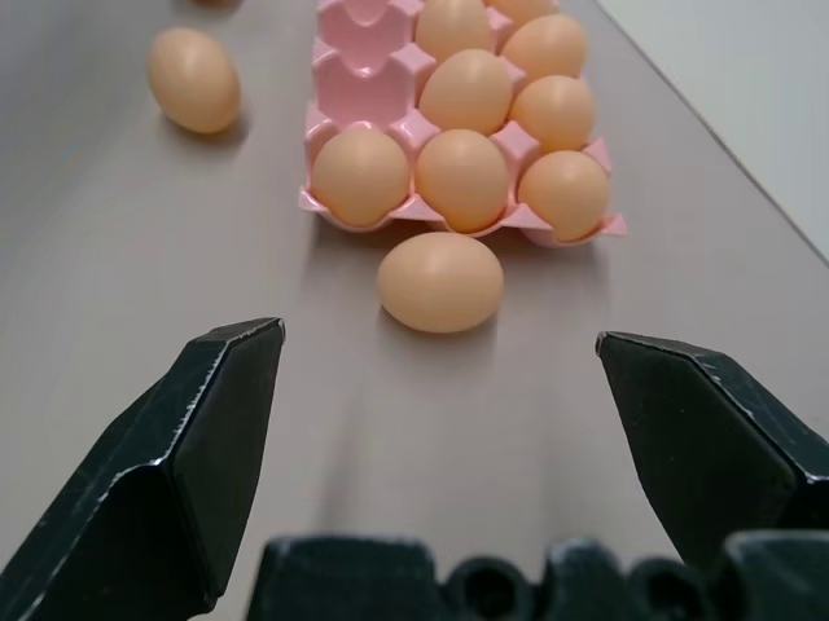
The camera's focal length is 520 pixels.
**Question:** A horizontal line sweeps down the photo from the top edge. Which of the tan egg @ (442, 278) or the light orange-tan egg @ (360, 174) does it touch first?
Options: the light orange-tan egg | the tan egg
**Answer:** the light orange-tan egg

**Question:** If the items were listed from top to bottom as they appear in the image, would the tan egg @ (442, 278) come before the light orange-tan egg @ (360, 174)?
Options: yes | no
**Answer:** no

